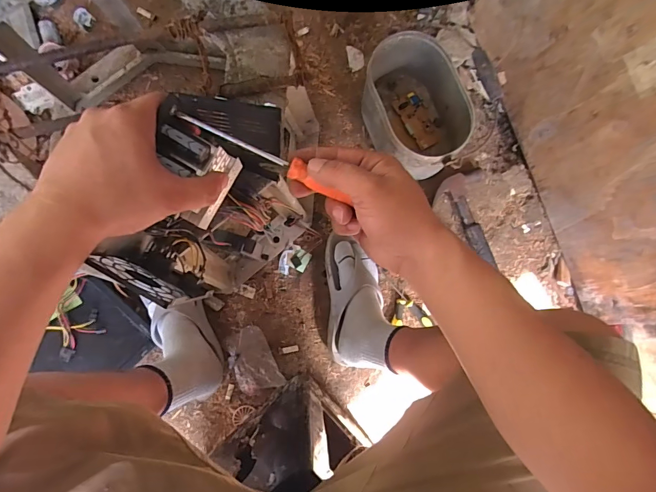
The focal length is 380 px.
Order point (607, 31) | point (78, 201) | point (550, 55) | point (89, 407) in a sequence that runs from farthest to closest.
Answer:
point (550, 55)
point (607, 31)
point (89, 407)
point (78, 201)

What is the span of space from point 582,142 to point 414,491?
2.309 ft

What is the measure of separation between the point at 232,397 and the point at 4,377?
1.931 ft

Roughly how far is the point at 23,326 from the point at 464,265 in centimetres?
27.8

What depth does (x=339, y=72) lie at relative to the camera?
821 mm

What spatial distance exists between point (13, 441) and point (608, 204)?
909 mm

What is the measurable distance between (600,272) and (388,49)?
59.8 centimetres

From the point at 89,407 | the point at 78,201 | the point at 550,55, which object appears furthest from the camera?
the point at 550,55

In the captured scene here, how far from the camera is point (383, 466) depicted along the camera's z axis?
14.92 inches

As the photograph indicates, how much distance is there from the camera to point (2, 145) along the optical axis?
409 mm

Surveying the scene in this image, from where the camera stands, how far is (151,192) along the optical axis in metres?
0.264

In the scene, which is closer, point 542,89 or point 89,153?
point 89,153

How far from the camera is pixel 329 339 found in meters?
0.743

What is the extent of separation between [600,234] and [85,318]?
0.990 metres

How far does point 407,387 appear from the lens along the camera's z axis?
0.734 m

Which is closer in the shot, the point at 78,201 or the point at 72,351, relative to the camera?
the point at 78,201

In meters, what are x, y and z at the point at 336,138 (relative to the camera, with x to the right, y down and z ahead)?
(0.019, -0.229, 0.814)

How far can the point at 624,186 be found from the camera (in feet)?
2.277

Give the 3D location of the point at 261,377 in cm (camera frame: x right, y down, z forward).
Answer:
(-13.0, 26.0, 75.3)

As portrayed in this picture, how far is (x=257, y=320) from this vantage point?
0.776 metres

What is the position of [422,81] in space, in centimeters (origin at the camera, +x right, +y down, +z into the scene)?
(20.0, -34.6, 80.8)

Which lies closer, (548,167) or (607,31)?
(607,31)

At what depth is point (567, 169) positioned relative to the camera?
30.17 inches
